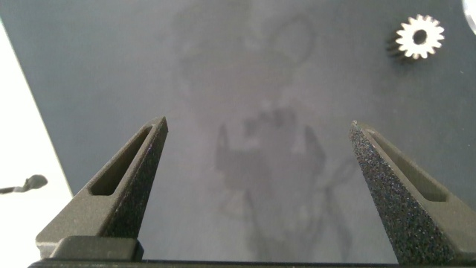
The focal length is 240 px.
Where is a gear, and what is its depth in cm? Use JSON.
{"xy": [420, 36], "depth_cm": 24.6}
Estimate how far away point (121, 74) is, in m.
0.307
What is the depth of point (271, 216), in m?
0.307
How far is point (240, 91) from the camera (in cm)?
29.3
